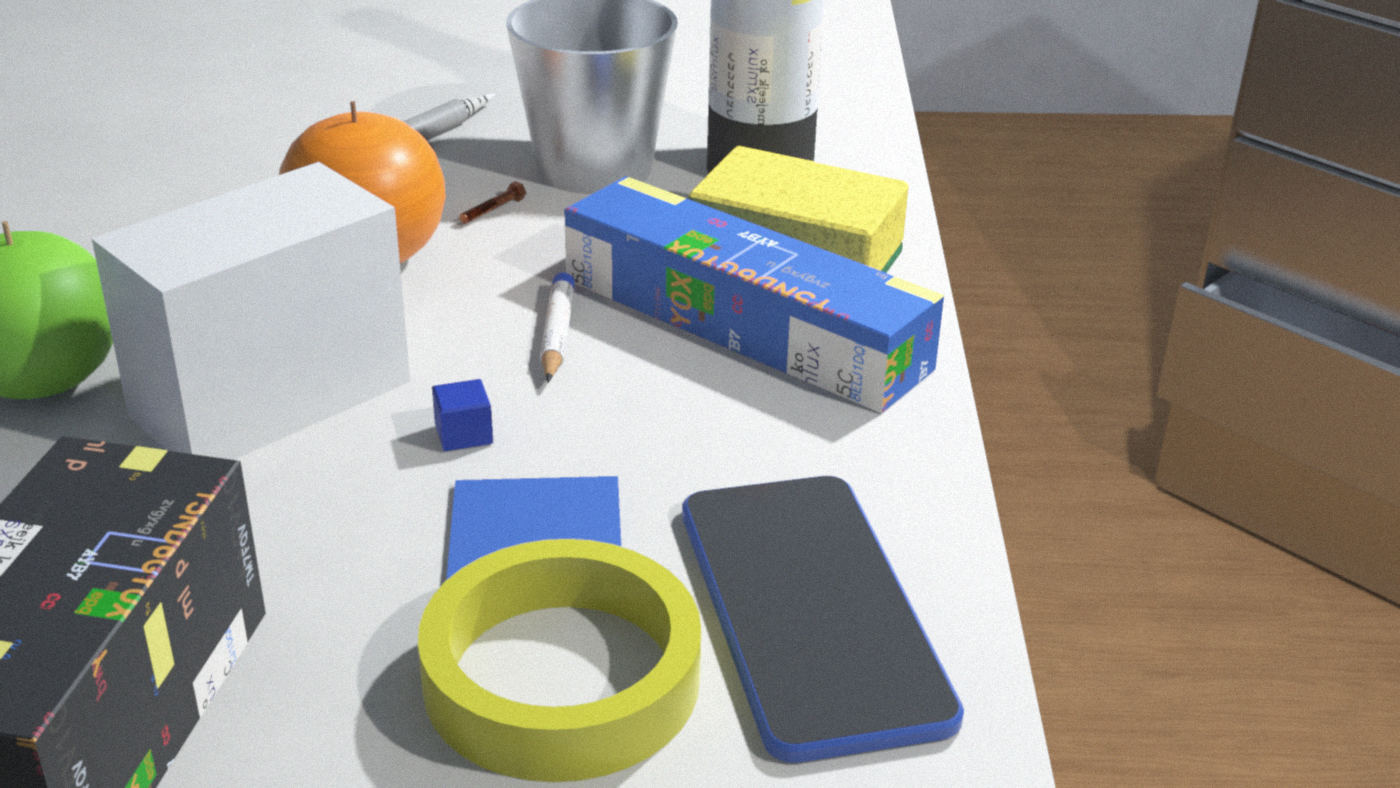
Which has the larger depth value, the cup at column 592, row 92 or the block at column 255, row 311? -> The cup
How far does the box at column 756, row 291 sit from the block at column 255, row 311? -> 21.6 centimeters
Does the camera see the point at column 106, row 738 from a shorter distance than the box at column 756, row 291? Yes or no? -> Yes
